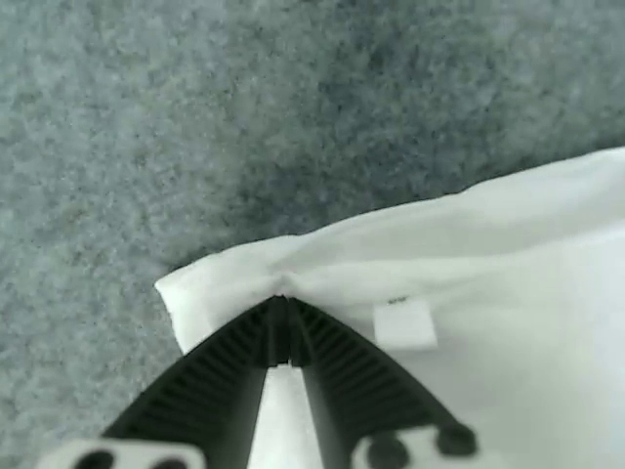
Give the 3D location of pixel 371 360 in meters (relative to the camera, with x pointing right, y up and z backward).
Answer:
(0.014, -0.028, -0.099)

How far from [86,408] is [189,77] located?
0.341 ft

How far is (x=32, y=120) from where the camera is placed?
12.9 centimetres

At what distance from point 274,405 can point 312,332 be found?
0.030 metres

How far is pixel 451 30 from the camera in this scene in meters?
0.115

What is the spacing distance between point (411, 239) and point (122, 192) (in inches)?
3.27

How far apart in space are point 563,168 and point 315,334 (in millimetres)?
77

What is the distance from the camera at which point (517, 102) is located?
116 millimetres

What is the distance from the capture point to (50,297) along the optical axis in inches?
5.25

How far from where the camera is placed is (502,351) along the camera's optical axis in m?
0.119

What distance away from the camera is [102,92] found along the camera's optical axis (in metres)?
0.126

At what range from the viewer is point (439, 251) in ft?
0.382

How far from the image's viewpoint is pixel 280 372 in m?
0.124

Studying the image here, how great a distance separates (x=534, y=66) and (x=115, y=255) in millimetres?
126

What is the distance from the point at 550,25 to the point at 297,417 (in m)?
0.124

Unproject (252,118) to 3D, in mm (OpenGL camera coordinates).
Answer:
(-16, 32, -123)

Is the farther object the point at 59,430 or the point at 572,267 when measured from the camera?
the point at 59,430

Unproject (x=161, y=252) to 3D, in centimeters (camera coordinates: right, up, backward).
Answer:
(-4.4, -0.5, -12.9)

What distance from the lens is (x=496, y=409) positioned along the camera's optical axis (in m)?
0.121

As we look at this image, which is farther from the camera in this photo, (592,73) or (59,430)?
(59,430)

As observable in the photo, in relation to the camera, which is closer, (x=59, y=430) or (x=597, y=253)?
(x=597, y=253)
